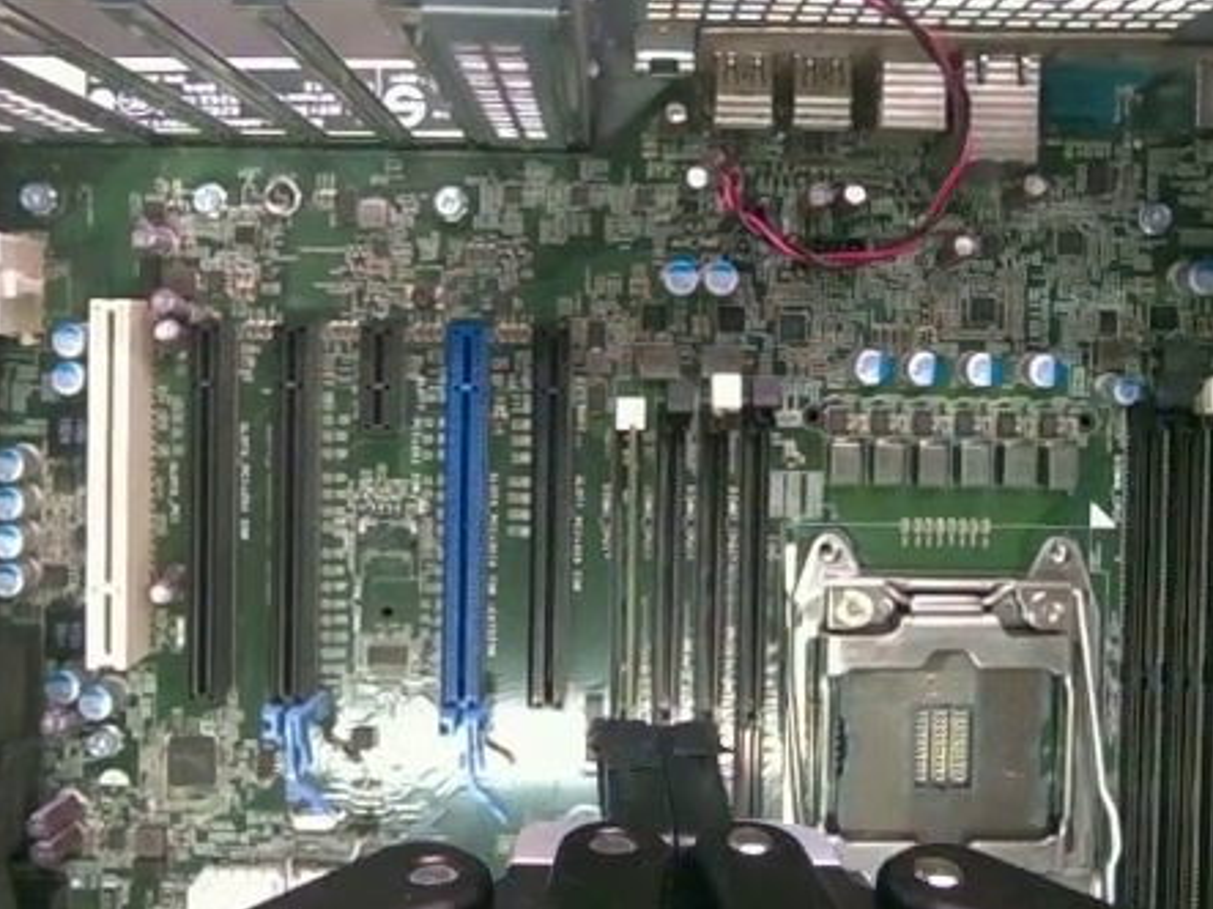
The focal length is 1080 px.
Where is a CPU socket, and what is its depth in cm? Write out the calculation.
Pixel: (940, 715)
Edges: (787, 708), (1096, 716)
Apparent size = √((1096 − 787)² + (716 − 708)²) = 309 px
Real size ≈ 7.6 cm
Depth = focal length × real size ÷ apparent size = 1080 × 7.6 ÷ 309 = 26.6 cm
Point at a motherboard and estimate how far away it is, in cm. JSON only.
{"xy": [557, 343], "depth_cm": 25.8}
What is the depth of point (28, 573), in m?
0.26
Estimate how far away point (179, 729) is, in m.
0.26
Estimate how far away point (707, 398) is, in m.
0.26
